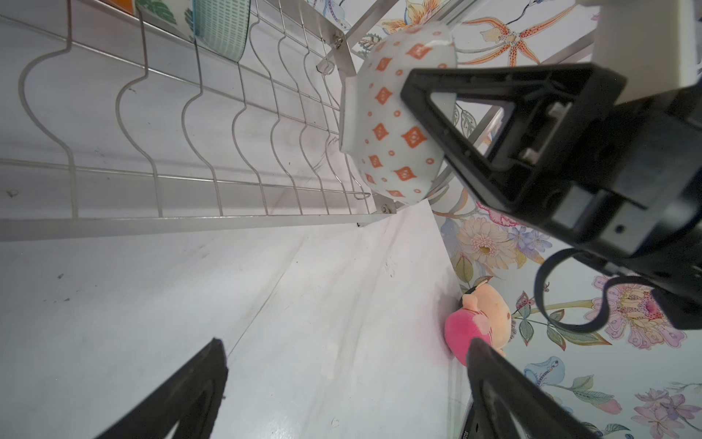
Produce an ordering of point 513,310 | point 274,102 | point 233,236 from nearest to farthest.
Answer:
1. point 233,236
2. point 274,102
3. point 513,310

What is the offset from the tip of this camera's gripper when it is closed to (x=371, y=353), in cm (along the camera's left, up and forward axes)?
(-3.1, -11.6, 22.0)

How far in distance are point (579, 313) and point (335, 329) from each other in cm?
57.2

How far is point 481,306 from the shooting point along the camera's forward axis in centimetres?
47.1

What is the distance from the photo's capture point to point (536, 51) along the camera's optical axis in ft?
1.702

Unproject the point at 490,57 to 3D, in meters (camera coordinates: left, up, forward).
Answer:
(-0.330, 0.336, 0.567)

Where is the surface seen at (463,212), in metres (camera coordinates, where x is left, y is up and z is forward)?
(-0.302, 0.002, 0.645)

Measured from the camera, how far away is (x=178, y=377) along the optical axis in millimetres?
74

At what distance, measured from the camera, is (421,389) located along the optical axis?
1.199 ft

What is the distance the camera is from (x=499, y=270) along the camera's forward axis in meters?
0.609

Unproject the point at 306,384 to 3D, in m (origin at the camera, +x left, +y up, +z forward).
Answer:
(0.040, -0.156, 0.240)

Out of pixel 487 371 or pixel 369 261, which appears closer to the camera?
pixel 487 371

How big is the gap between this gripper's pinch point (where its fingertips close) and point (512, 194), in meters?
0.103

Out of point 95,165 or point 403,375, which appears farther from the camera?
point 403,375

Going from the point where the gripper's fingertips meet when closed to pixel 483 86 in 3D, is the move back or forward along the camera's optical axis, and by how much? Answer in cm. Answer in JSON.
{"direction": "forward", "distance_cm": 2.8}

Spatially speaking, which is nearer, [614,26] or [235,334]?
[614,26]

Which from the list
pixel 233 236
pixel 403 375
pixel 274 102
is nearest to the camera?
pixel 233 236

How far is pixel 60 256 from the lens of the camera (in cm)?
15.0

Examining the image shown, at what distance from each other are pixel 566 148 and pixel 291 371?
256 mm

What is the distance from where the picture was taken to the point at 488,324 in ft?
1.425

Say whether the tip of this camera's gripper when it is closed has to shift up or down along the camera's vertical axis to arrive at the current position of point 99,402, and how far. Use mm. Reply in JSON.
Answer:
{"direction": "down", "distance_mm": 53}

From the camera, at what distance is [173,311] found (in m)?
0.182

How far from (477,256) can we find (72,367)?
699 millimetres

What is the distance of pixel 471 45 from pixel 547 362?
0.718 metres

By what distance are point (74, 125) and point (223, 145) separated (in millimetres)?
101

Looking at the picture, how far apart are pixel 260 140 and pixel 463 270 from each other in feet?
1.971

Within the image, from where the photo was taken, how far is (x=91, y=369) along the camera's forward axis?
0.477 feet
